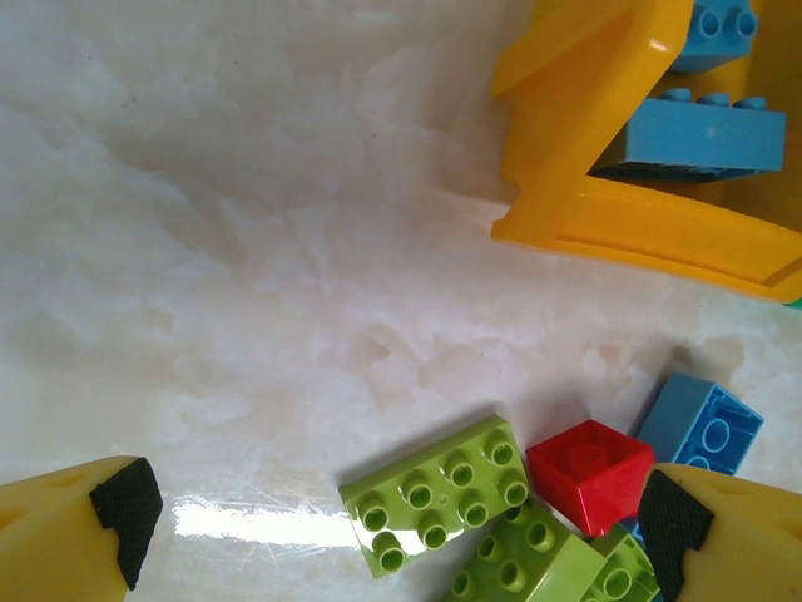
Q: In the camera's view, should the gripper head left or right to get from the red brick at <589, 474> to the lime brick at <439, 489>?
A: Left.
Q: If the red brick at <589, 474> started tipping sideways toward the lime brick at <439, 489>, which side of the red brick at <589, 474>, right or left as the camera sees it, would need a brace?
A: Left.
